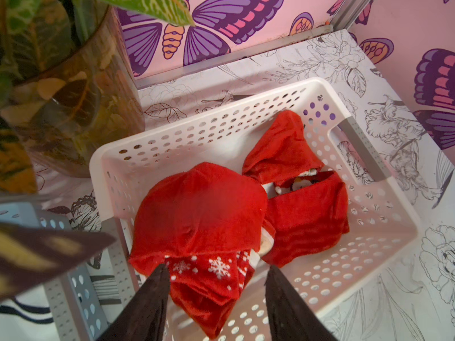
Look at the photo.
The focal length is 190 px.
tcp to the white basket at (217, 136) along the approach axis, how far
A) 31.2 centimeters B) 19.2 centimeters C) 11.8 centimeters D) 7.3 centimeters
B
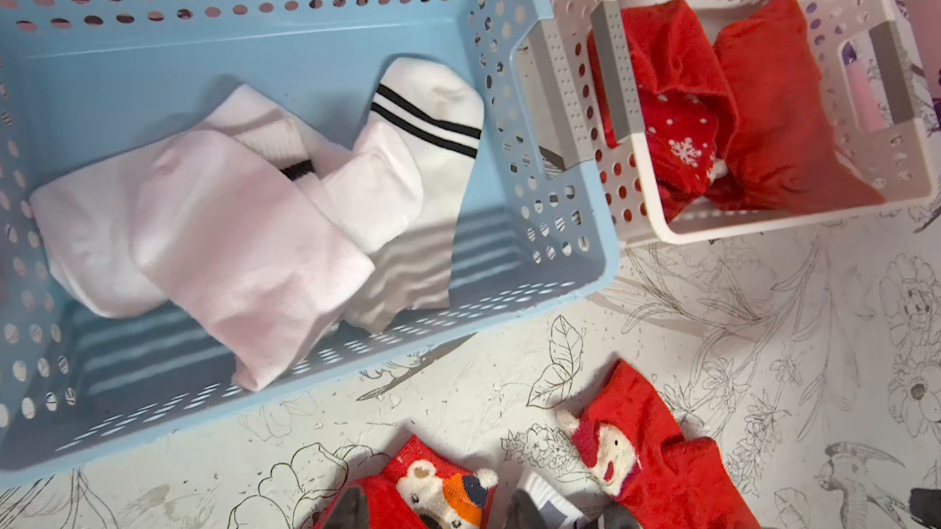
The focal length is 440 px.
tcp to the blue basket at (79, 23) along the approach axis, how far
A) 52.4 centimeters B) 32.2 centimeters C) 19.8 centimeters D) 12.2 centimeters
C
